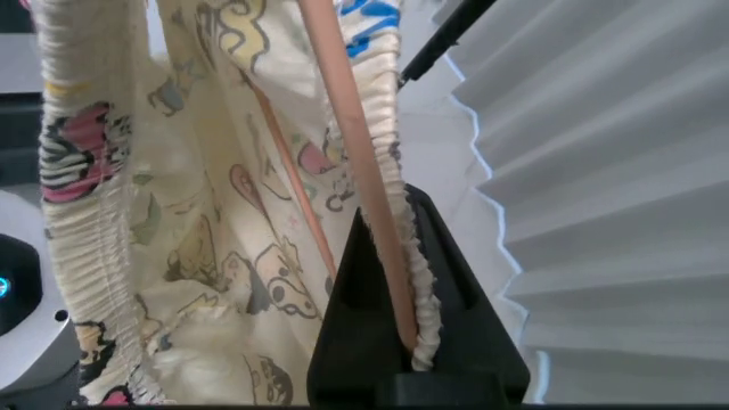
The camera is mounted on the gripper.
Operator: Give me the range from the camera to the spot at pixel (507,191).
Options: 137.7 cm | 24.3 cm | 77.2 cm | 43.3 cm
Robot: 137.7 cm
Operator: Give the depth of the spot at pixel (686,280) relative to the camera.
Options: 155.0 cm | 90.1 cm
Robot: 90.1 cm
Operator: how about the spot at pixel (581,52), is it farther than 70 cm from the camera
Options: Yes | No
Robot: Yes
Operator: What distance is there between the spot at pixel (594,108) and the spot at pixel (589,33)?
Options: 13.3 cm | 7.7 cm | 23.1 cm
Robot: 23.1 cm
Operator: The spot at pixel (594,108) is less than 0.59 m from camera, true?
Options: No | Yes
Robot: No
